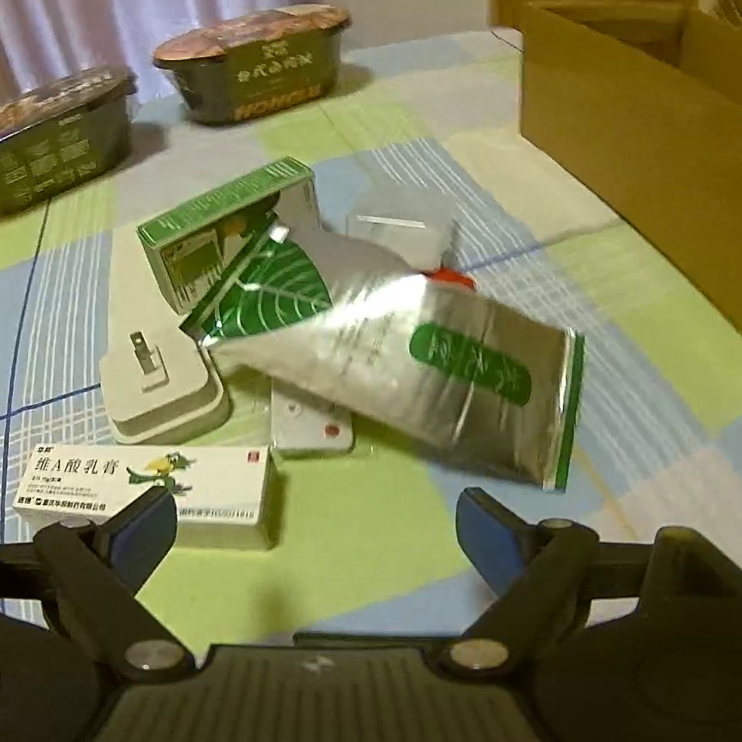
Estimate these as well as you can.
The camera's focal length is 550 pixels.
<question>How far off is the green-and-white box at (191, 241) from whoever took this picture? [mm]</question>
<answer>Close to 316 mm.</answer>
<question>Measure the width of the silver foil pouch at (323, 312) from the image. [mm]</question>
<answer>I'd put it at 67 mm.</answer>
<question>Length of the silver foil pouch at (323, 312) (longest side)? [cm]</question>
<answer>19.1 cm.</answer>
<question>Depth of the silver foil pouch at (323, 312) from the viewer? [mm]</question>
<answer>It's about 249 mm away.</answer>
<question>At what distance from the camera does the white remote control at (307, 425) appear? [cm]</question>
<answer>26.2 cm, roughly.</answer>
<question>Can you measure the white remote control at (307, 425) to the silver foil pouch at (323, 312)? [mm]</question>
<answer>That's roughly 55 mm.</answer>
